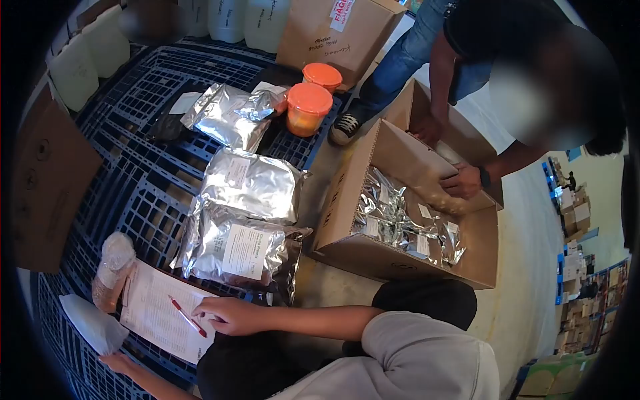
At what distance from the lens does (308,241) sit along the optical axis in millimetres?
666

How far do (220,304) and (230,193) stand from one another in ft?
0.810

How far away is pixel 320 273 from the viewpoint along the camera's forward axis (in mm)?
671

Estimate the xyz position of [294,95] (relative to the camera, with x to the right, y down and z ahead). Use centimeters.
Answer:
(-8.3, -29.6, 51.8)

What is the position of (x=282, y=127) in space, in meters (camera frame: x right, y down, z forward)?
(-0.132, -0.241, 0.627)

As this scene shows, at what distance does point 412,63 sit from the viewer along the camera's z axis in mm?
585

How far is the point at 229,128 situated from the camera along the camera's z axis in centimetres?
49.0

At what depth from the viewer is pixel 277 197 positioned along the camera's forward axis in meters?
0.464

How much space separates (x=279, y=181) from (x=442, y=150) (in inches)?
28.24

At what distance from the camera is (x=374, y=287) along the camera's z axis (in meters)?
0.689

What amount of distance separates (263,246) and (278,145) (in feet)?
1.154

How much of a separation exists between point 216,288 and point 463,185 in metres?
0.703

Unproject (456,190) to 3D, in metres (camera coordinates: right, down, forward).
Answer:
(0.376, -0.030, 0.494)

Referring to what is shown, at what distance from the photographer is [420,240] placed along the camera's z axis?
54.8 centimetres

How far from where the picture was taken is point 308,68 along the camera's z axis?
1.922 feet

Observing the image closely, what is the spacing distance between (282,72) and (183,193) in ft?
2.088

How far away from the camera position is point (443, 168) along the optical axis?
1.668 ft

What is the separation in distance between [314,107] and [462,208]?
638 mm
